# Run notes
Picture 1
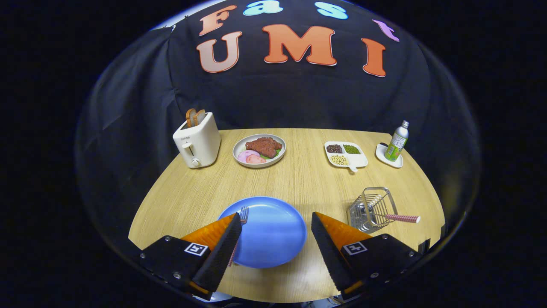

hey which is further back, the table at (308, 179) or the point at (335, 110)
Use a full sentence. Of the table at (308, 179) and the point at (335, 110), the one sitting further away is the point at (335, 110).
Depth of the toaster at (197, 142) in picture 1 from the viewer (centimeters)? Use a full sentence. Relative to the camera, the toaster at (197, 142) in picture 1 sits at a depth of 39.1 centimeters.
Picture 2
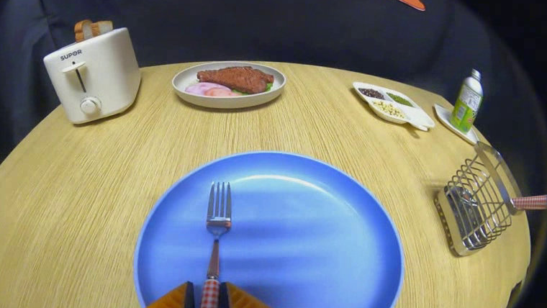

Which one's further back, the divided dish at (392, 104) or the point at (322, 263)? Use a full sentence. Given the divided dish at (392, 104) and the point at (322, 263), the farther one from the lens is the divided dish at (392, 104).
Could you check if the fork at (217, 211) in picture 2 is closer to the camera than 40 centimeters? yep
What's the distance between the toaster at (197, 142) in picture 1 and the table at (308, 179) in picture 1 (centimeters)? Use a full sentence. In the real scene, the toaster at (197, 142) in picture 1 and the table at (308, 179) in picture 1 are separated by 36.5 centimeters, point to point.
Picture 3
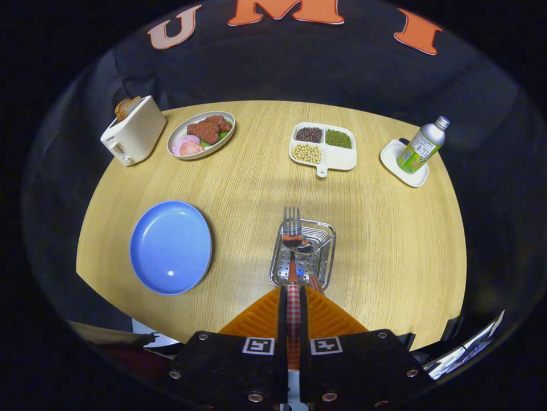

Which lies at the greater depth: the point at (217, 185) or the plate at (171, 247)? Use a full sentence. Of the point at (217, 185) and the plate at (171, 247), the one farther from the camera is the point at (217, 185).
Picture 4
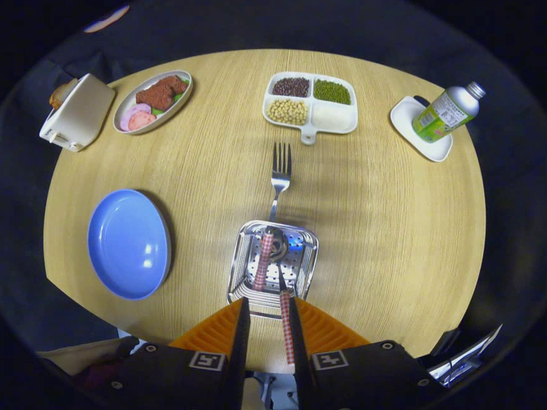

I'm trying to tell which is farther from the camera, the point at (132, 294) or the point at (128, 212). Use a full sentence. Checking the point at (132, 294) against the point at (128, 212), the farther from the camera turns out to be the point at (128, 212).
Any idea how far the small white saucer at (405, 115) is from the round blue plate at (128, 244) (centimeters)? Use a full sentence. Between the small white saucer at (405, 115) and the round blue plate at (128, 244), the distance is 54.1 centimeters.
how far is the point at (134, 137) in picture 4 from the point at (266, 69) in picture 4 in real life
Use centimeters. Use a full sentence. A straight line from the point at (266, 69) in picture 4 to the point at (134, 137) in picture 4 would be 30.6 centimeters long.
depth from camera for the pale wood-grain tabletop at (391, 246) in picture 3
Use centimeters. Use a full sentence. Measured from the camera, the pale wood-grain tabletop at (391, 246) in picture 3 is 28.4 centimeters away.
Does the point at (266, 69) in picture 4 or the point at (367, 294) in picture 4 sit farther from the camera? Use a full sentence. Of the point at (266, 69) in picture 4 and the point at (367, 294) in picture 4, the more remote from the camera is the point at (266, 69) in picture 4.
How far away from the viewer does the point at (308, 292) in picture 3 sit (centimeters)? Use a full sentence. Looking through the camera, the point at (308, 292) in picture 3 is about 12.3 centimeters away.
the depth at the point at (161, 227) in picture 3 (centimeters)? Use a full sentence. The photo places the point at (161, 227) in picture 3 at a depth of 33.6 centimeters.
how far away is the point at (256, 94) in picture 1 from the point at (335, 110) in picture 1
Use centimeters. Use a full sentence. A string stretched from the point at (335, 110) in picture 1 to the point at (256, 94) in picture 1 would measure 41.4 centimeters.
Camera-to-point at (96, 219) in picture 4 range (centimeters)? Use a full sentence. The range from the camera to the point at (96, 219) in picture 4 is 26.4 centimeters.
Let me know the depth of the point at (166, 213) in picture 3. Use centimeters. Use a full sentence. In camera coordinates, the point at (166, 213) in picture 3 has a depth of 34.6 centimeters.
